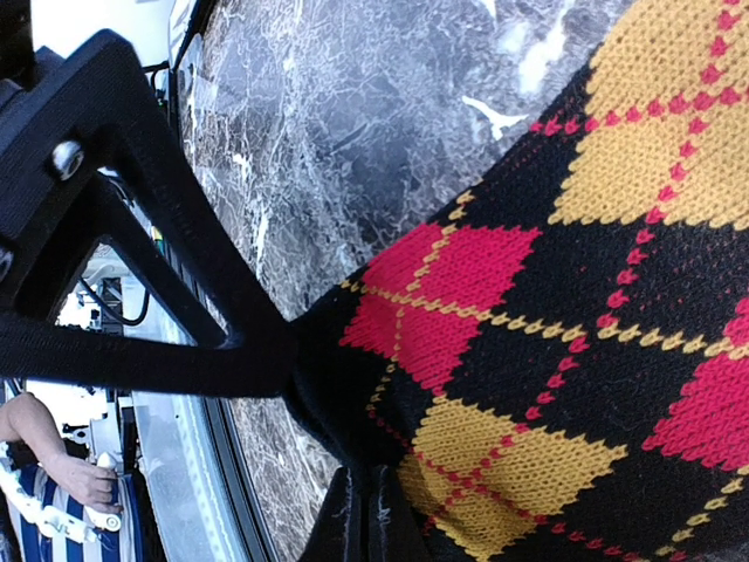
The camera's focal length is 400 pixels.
Relative move from jaws to the knit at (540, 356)?

Shift 29mm to the right, 50mm up and 12mm back.

